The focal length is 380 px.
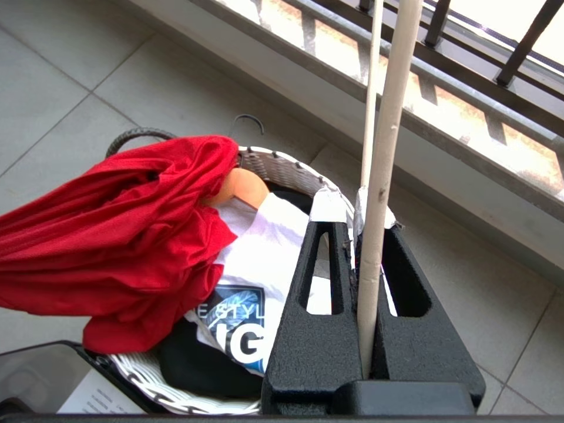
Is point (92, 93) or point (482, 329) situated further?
point (92, 93)

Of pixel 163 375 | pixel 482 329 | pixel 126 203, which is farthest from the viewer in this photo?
pixel 482 329

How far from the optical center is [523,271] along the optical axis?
0.758 meters

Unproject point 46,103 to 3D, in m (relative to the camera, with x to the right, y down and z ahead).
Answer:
(-0.617, -0.286, 1.059)

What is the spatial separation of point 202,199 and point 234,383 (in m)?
0.226

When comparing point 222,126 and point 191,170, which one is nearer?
point 191,170

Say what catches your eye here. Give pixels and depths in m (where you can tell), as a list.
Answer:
- black shirt (203, 365): 0.483 m
- basket (285, 171): 0.564 m
- hanger (247, 187)
- garment (116, 235): 0.413 m

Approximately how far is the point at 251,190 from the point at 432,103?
0.338 meters

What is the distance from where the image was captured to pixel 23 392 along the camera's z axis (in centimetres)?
56.4

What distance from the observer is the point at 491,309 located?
74.7 cm

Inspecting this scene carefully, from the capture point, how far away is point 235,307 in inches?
18.49

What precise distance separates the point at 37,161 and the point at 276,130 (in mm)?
598

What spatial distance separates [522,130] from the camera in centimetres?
57.1

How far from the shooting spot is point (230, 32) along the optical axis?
2.648ft

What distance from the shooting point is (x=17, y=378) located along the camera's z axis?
57.2cm

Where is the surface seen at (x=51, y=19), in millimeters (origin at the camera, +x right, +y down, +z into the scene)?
(-658, -552, 1153)

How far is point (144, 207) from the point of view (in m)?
0.428

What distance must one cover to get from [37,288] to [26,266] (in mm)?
41
